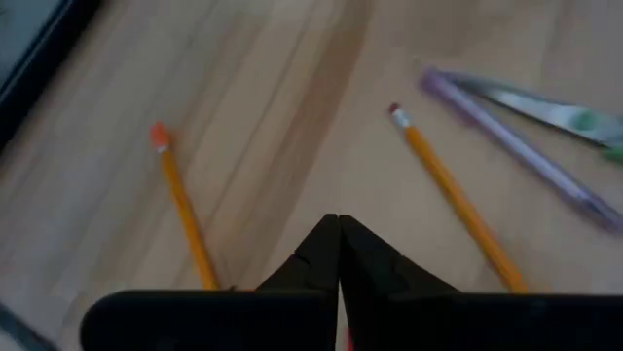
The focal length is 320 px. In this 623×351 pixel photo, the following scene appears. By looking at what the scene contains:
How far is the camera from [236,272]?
0.20m

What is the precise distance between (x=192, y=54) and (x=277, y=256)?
7.56 inches

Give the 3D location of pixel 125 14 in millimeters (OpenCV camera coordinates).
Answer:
(-187, -163, 310)

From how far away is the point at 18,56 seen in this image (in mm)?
297

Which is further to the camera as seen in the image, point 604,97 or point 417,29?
point 417,29

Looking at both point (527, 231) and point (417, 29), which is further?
point (417, 29)

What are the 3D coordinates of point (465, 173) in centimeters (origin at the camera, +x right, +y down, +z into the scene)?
(9.3, -0.4, 19.1)

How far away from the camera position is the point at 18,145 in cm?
27.8

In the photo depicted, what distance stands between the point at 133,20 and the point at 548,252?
382 millimetres

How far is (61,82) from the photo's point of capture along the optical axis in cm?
29.5

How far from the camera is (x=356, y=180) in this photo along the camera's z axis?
0.20 metres

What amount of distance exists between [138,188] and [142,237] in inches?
1.52

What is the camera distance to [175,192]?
0.735 feet

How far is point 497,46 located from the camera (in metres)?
0.21

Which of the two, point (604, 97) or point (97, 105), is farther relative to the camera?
point (97, 105)

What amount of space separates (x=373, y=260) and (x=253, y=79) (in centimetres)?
21.0

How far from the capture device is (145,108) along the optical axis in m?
0.26

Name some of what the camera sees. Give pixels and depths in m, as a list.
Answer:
- purple pen (526, 150): 0.184 m
